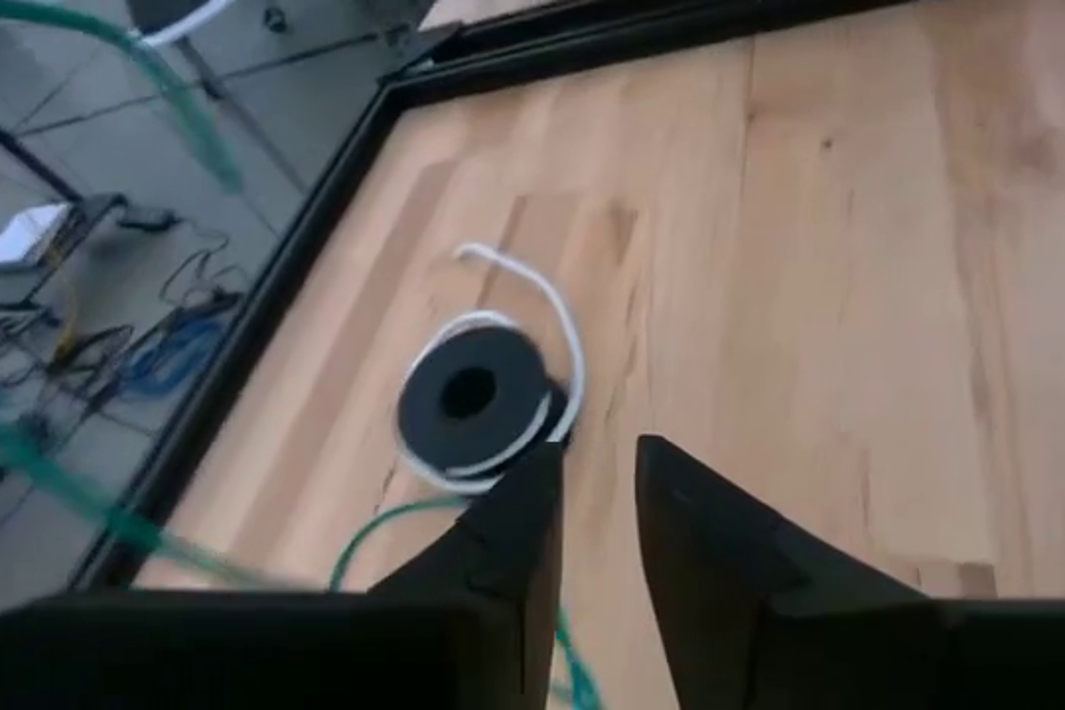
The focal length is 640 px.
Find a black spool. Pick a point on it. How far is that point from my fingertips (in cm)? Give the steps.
Where the fingertips would meet: at (604, 473), depth ≈ 11.0 cm
Black spool: at (472, 395), depth ≈ 26.9 cm
Forward = object depth - fingertip depth = 26.9 - 11.0 = 15.9 cm
Right of the fingertips ≈ -4.1 cm
Down from the fingertips ≈ -0.5 cm
Straight-line distance = sqrt(forward^2 + right^2 + down^2) = sqrt(15.9^2 + (-4.1)^2 + (-0.5)^2) = 16.4 cm
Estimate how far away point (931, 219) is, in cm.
26.9
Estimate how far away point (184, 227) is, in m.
2.265
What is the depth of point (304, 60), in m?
2.802
